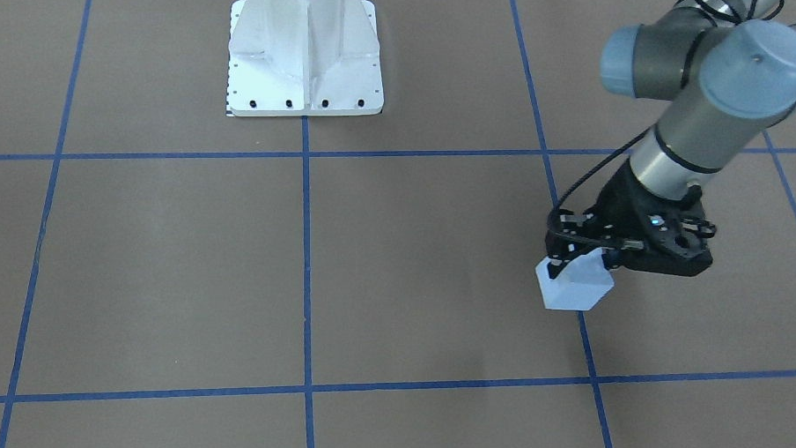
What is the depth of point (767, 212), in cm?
99.4
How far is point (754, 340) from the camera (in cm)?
89.5
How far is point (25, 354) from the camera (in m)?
0.835
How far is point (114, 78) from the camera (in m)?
1.039
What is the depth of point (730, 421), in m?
0.843
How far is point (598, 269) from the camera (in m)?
0.729
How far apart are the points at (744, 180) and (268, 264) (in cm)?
80.1
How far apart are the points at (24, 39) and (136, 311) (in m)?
0.582
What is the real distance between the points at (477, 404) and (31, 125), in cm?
83.4
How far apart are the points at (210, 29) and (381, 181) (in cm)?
44.2
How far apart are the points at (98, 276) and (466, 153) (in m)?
0.609
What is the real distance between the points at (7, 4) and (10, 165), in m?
0.364
